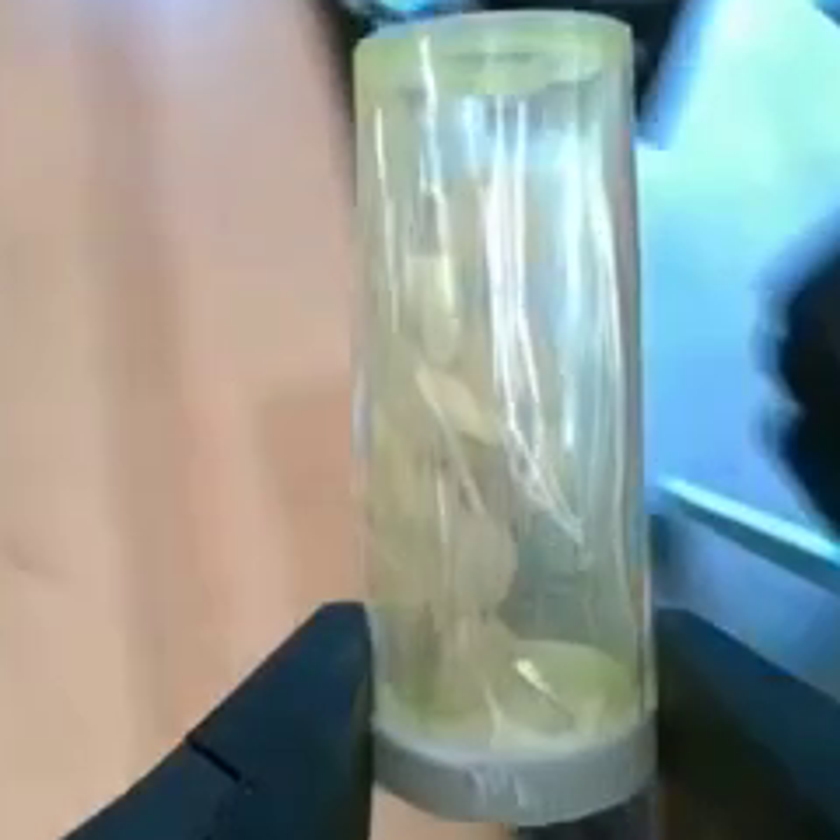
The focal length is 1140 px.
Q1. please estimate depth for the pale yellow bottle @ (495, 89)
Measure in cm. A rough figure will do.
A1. It's 9 cm away.

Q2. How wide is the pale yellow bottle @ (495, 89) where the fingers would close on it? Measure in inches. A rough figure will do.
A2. Something like 1 in.

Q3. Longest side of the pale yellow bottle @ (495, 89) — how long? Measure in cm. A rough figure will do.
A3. close to 7 cm

